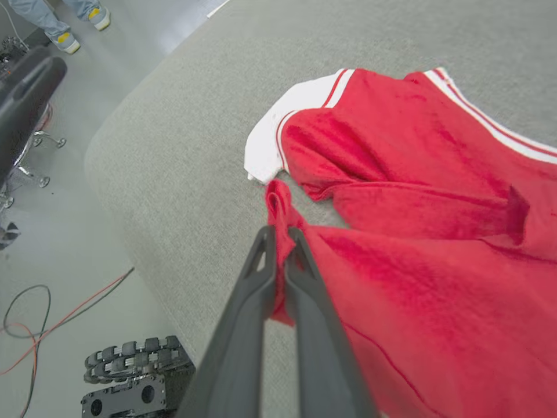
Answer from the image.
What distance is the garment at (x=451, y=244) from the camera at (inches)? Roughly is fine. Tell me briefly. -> In this image, the depth of the garment at (x=451, y=244) is roughly 6 inches.
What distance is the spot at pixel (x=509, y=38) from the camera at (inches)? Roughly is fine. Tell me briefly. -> In this image, the depth of the spot at pixel (x=509, y=38) is roughly 10 inches.
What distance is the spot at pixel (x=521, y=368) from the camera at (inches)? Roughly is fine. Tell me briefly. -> In this image, the depth of the spot at pixel (x=521, y=368) is roughly 6 inches.
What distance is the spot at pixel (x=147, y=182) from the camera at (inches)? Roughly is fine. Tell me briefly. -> In this image, the depth of the spot at pixel (x=147, y=182) is roughly 13 inches.
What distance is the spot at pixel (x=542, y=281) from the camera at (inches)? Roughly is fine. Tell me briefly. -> In this image, the depth of the spot at pixel (x=542, y=281) is roughly 6 inches.
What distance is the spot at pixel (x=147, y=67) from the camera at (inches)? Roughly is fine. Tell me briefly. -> In this image, the depth of the spot at pixel (x=147, y=67) is roughly 50 inches.
